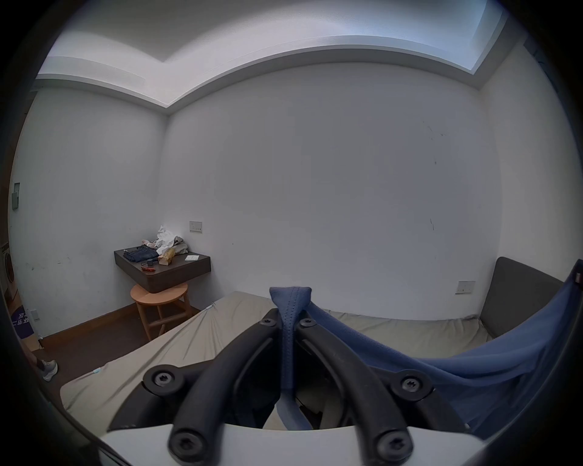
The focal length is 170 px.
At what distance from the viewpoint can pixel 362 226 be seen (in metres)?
0.98

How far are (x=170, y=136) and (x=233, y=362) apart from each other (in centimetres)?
230.1

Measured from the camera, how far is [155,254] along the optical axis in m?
1.13

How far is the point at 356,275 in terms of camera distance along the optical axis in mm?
1011

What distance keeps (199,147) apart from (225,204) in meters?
0.65

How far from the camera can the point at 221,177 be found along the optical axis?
4.142 ft

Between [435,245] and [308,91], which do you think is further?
[308,91]

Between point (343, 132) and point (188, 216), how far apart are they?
4.805 ft

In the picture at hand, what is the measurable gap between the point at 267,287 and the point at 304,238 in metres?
0.47

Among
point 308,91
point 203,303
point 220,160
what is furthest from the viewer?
point 203,303

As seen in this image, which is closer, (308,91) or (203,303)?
(308,91)

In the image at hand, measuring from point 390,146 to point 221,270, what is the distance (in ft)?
5.05

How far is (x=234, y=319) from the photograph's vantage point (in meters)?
0.94

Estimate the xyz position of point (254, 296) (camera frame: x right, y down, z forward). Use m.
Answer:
(-0.287, 0.481, 1.256)

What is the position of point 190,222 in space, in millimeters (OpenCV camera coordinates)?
(-937, -105, 1422)

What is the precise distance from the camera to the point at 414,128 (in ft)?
2.56

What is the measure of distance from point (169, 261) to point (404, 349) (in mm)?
1618

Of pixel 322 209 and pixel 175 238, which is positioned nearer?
pixel 322 209

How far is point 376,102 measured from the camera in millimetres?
840

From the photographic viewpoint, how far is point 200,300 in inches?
58.79

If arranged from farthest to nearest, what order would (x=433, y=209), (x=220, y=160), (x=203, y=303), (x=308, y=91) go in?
1. (x=203, y=303)
2. (x=220, y=160)
3. (x=308, y=91)
4. (x=433, y=209)

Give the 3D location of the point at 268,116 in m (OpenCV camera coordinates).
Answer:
(-0.172, -0.880, 1.091)

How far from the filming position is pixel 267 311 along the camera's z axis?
41.81 inches
